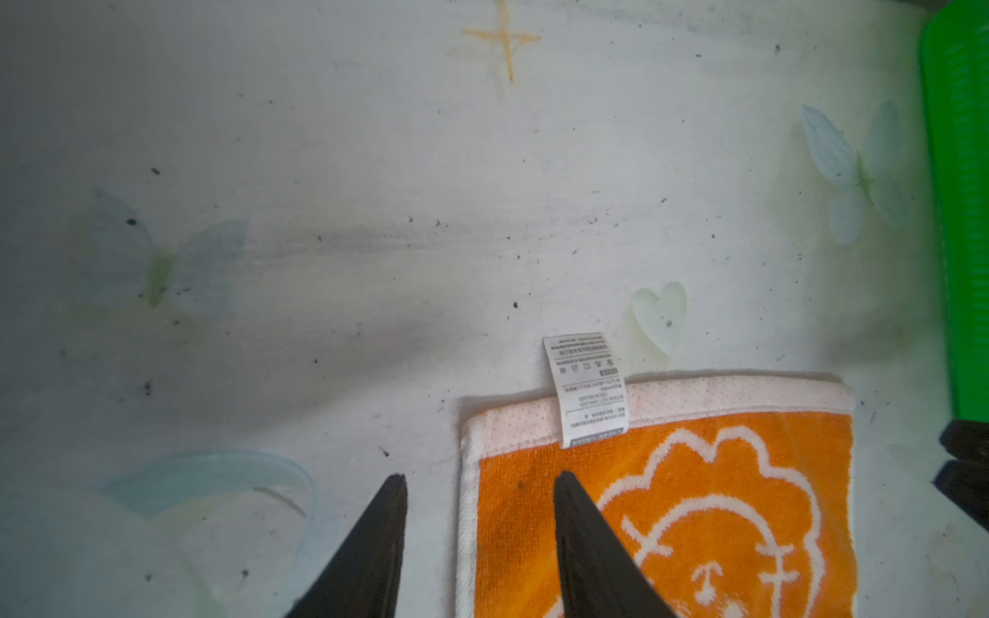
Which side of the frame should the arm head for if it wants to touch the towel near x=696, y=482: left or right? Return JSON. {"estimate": "right"}
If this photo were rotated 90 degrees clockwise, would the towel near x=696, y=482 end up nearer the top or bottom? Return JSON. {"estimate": "bottom"}
